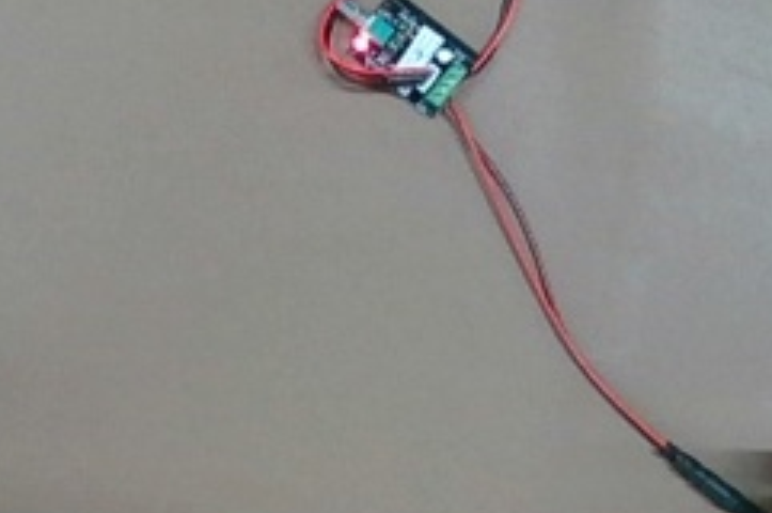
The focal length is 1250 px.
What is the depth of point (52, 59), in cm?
56.0
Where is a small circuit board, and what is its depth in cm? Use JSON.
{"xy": [402, 36], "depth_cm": 55.0}
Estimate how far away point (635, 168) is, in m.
0.569
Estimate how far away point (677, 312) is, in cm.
57.8
